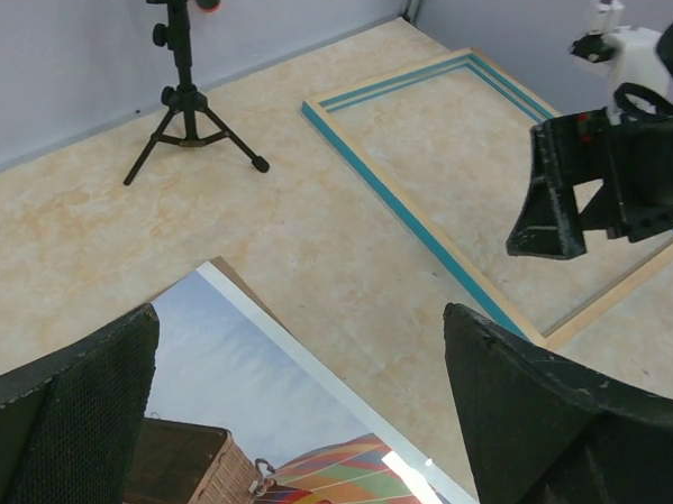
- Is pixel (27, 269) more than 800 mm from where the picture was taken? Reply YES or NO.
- NO
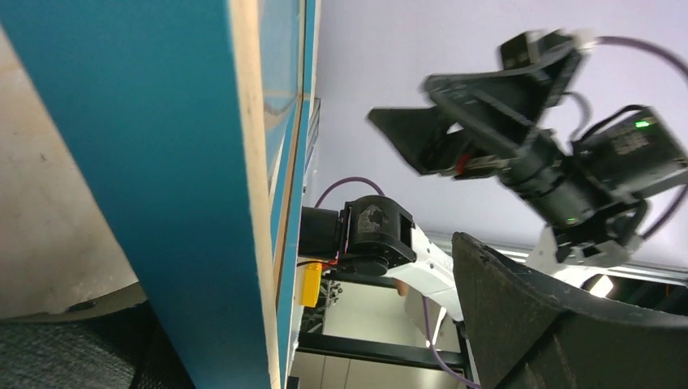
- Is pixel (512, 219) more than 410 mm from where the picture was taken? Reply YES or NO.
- YES
